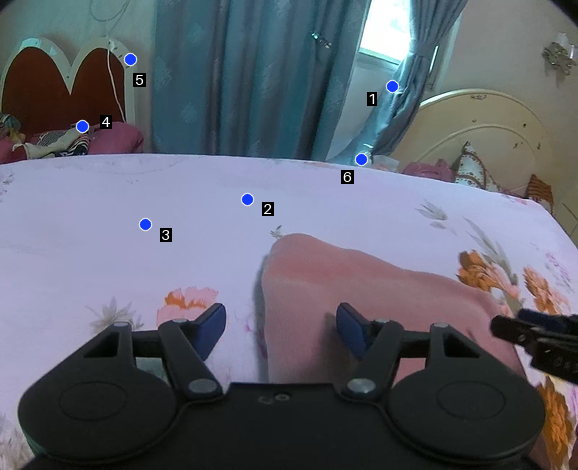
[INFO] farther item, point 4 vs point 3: point 4
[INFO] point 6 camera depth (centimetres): 110.1
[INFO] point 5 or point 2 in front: point 2
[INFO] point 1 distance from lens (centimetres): 101.0
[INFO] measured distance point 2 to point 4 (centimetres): 119.0
